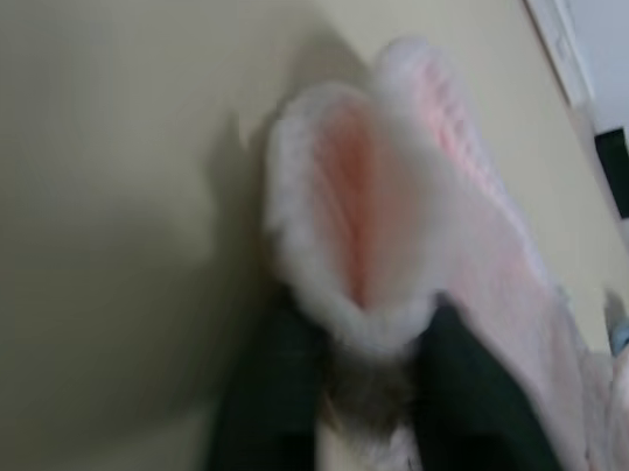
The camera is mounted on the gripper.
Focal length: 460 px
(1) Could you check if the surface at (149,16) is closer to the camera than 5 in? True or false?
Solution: true
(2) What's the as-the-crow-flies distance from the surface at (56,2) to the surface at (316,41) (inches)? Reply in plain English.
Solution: The 3D distance between the surface at (56,2) and the surface at (316,41) comes to 2.8 in.
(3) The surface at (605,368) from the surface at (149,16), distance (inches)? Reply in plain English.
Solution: Measured point to point, the surface at (605,368) and the surface at (149,16) are 12.5 in apart.
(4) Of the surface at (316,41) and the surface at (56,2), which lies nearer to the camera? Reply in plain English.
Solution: From the camera's viewpoint, the closer of the surface at (316,41) and the surface at (56,2) is the surface at (56,2).
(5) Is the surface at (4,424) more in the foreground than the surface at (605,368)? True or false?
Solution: true
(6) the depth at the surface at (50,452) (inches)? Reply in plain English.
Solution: The distance between the camera and the surface at (50,452) comes out to 2.5 in.
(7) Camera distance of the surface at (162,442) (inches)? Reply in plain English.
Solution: The camera depth at the surface at (162,442) is 2.8 in.
